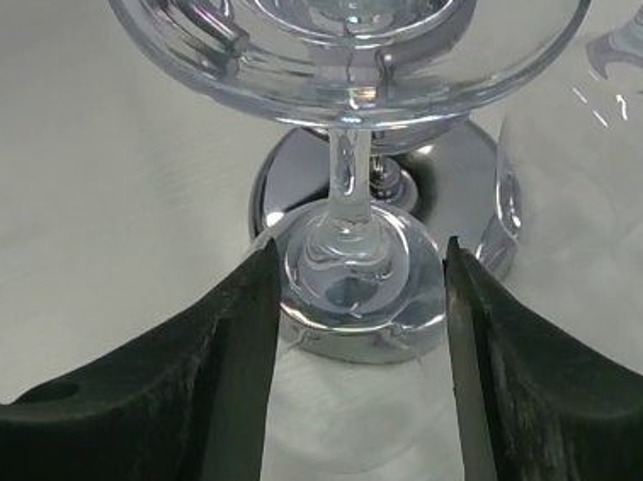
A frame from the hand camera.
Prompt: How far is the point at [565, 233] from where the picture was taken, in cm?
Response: 35.3cm

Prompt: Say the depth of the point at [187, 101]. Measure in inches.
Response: 16.8in

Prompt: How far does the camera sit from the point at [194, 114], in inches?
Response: 16.6in

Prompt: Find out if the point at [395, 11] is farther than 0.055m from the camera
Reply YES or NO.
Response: YES

